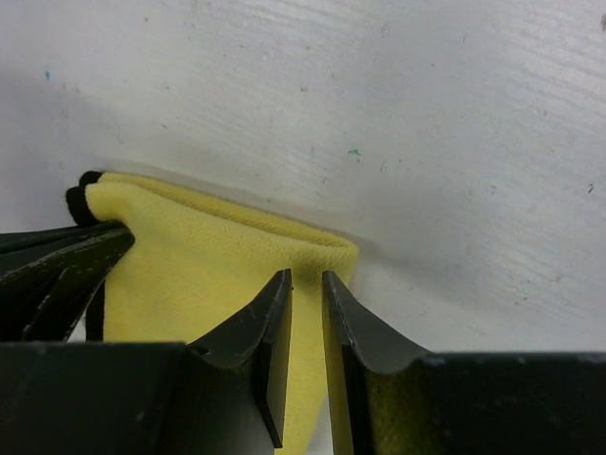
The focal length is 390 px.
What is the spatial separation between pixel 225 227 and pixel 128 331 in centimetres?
10.5

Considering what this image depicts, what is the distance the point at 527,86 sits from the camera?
13.0cm

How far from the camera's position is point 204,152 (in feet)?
0.589

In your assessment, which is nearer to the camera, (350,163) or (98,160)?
(350,163)

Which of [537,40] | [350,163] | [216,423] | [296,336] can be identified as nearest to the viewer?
[216,423]

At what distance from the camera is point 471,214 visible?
0.151 metres

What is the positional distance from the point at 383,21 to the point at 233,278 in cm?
12.8

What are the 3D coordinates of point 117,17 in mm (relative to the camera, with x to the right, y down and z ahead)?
(-81, -91, 168)

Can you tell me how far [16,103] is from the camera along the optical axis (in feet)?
0.674

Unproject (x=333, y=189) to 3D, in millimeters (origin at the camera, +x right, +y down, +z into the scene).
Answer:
(13, -16, 166)

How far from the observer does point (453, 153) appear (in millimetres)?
145

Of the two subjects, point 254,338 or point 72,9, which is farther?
point 72,9

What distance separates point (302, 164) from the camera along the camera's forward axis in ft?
0.546

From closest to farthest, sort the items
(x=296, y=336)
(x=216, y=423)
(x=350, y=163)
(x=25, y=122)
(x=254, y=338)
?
(x=216, y=423)
(x=254, y=338)
(x=350, y=163)
(x=296, y=336)
(x=25, y=122)

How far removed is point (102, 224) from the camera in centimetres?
19.5

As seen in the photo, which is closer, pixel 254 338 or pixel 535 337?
pixel 254 338

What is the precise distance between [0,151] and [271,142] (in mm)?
170

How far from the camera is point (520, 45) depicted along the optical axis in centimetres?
12.6

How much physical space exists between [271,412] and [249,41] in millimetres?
136

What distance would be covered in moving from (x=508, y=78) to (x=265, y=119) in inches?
3.65

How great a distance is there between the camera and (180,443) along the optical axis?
0.034m

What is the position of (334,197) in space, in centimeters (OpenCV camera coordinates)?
(1.4, -1.3, 16.7)

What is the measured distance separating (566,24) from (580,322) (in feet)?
0.368
